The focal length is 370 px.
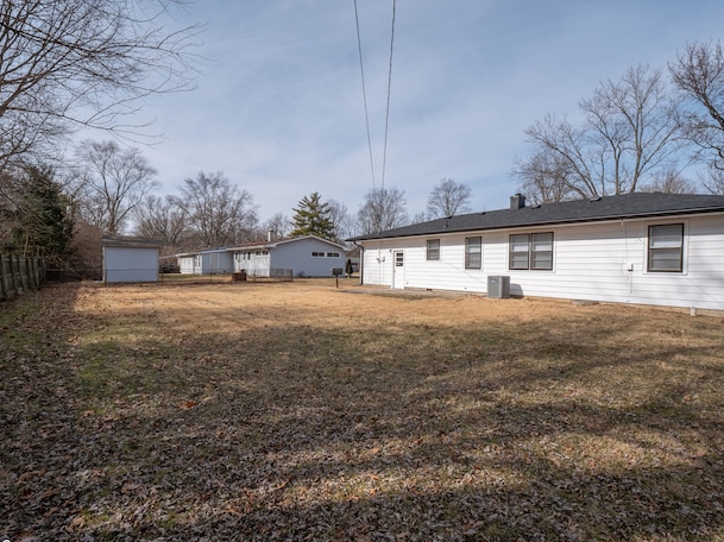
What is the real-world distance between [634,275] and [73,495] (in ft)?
44.1

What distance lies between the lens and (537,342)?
692cm

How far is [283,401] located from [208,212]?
5666 cm

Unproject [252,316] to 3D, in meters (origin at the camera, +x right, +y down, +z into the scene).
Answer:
(-2.98, 1.25, 10.04)

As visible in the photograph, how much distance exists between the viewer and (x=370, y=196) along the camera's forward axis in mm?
57713

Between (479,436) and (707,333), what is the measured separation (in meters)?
7.46

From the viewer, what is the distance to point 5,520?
214 cm

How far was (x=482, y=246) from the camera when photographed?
14934 mm

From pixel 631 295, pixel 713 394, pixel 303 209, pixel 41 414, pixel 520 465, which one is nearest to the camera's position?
pixel 520 465

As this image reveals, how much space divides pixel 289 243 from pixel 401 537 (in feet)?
99.7

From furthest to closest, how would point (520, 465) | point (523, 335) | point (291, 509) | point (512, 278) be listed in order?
point (512, 278) → point (523, 335) → point (520, 465) → point (291, 509)

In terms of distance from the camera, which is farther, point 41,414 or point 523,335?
point 523,335

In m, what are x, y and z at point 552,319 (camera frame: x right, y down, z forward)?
(4.84, 1.23, 9.44)

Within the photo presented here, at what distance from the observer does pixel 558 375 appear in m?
5.04

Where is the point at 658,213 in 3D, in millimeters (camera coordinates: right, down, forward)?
(8173, -1585, 10323)

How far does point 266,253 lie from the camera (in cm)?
3184

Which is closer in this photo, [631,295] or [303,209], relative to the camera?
[631,295]

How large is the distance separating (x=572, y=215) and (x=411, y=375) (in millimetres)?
10319

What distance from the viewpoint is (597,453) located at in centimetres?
301

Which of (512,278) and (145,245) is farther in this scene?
(145,245)

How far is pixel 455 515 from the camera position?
2288 millimetres

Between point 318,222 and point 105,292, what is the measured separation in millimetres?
33958

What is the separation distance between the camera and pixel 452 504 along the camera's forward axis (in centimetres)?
239
